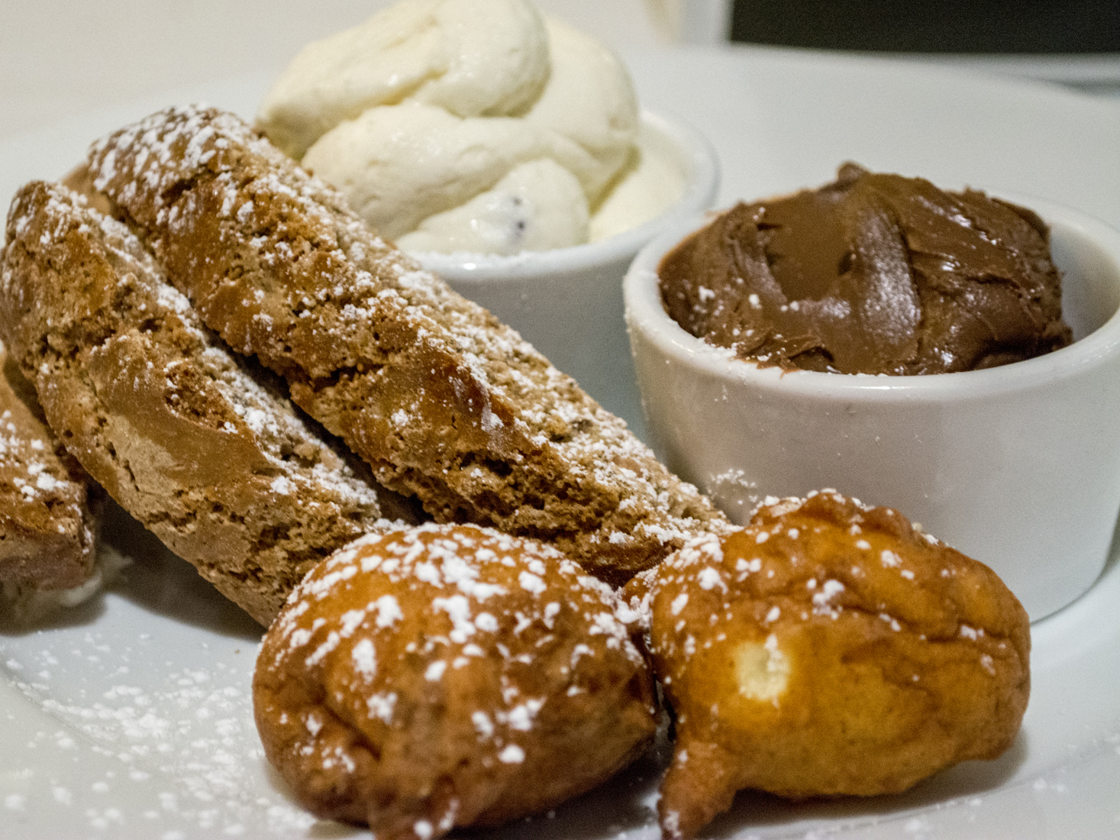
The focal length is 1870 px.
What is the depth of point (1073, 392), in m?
0.251
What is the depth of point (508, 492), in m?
0.248
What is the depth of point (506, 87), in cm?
31.0
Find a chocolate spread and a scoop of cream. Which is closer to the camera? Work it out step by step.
Chocolate spread: pixel (869, 279), depth: about 26.7 cm
Scoop of cream: pixel (463, 121), depth: about 30.9 cm
Comparison: 26.7 < 30.9
Answer: chocolate spread
